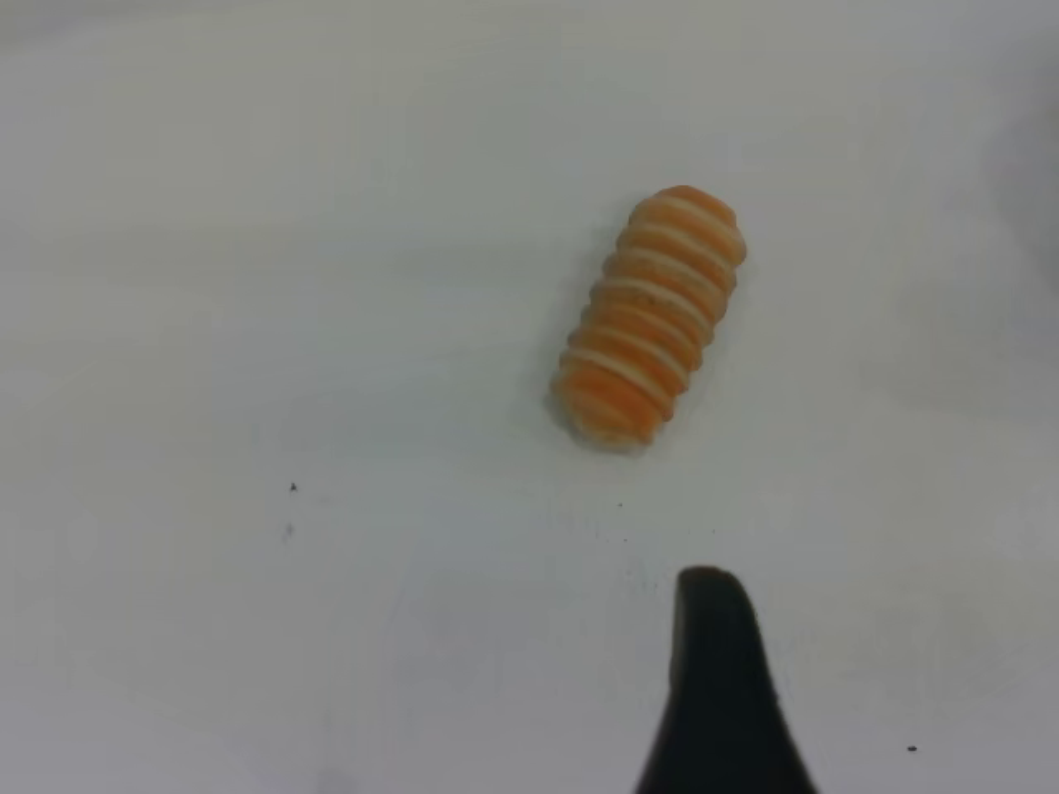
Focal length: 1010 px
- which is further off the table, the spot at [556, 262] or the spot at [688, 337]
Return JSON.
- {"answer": "spot at [688, 337]"}
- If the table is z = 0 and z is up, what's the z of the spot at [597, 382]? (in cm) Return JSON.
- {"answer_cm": 3.5}
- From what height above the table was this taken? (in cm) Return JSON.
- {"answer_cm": 45.1}
